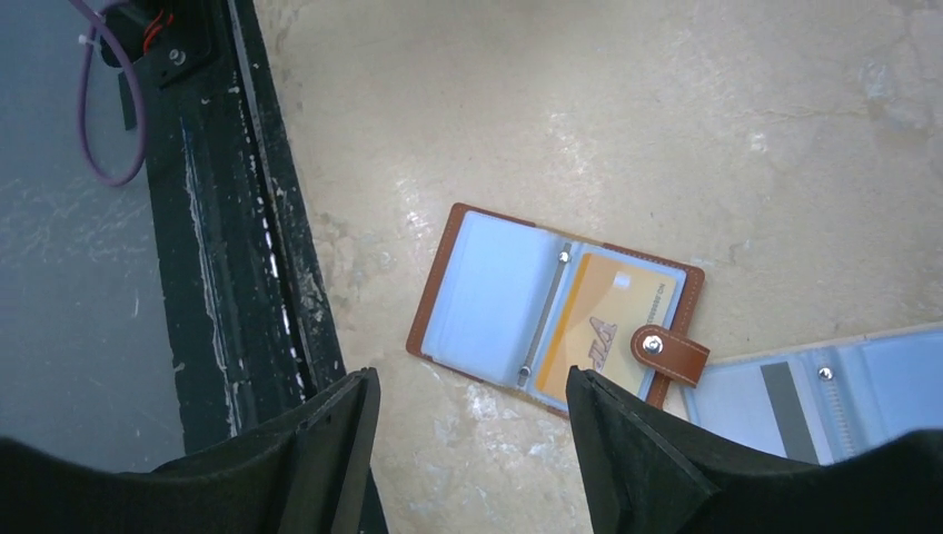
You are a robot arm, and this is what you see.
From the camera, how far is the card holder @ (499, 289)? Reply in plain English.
The z-distance from the camera to the card holder @ (499, 289) is 0.292 m.
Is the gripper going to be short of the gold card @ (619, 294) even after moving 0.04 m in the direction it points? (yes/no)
Yes.
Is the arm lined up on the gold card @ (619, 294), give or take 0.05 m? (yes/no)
No.
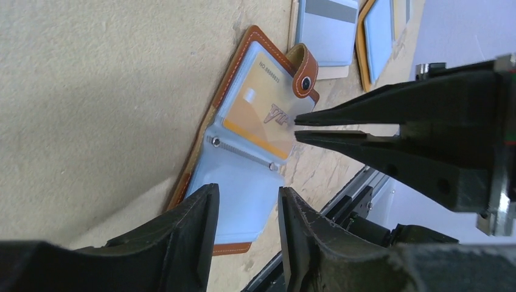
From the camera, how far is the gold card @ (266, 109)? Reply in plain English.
The z-distance from the camera to the gold card @ (266, 109) is 0.189 m.
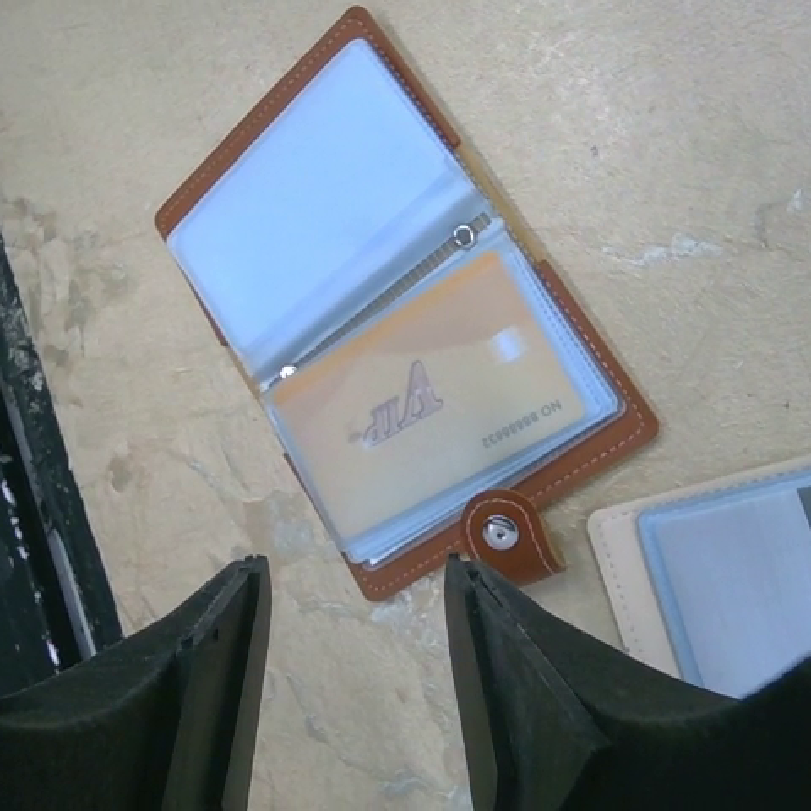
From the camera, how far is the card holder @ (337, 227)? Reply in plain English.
The z-distance from the camera to the card holder @ (337, 227) is 0.227 m.
